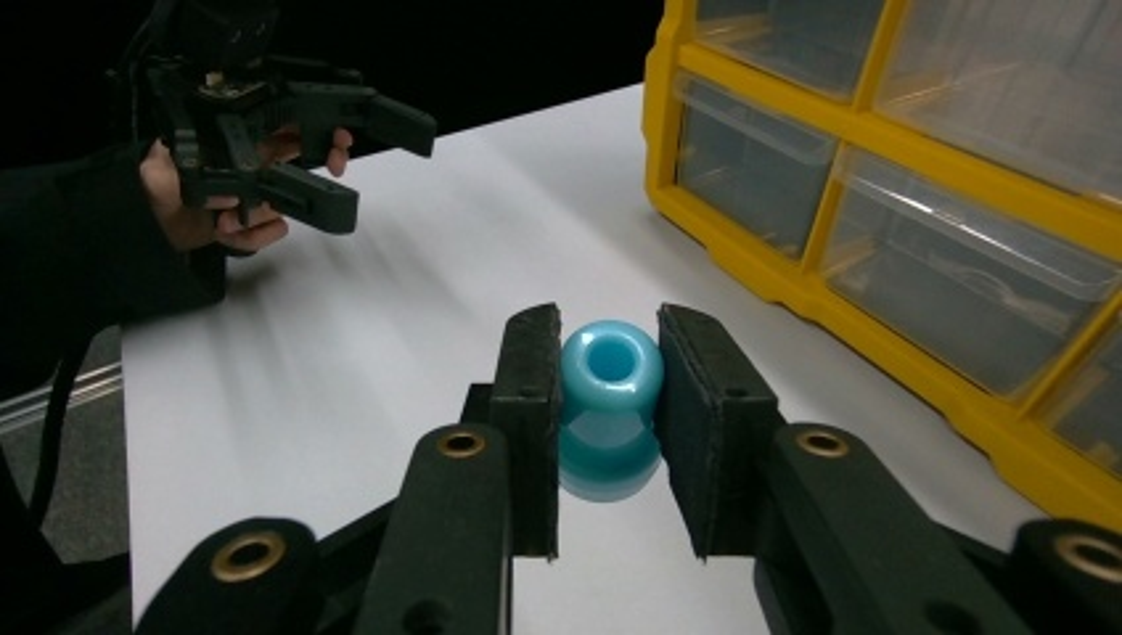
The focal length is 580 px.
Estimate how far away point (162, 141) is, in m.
0.278
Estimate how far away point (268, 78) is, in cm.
30.3
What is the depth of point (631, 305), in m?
0.348
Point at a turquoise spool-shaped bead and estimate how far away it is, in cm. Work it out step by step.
Location: (609, 353)
Endpoints: (608, 501), (613, 321)
Size in the image = √((613 − 608)² + (501 − 321)²) = 180 px
Physical size ≈ 3.4 cm
Depth = focal length × physical size ÷ size in the image = 580 × 3.4 ÷ 180 = 11.0 cm
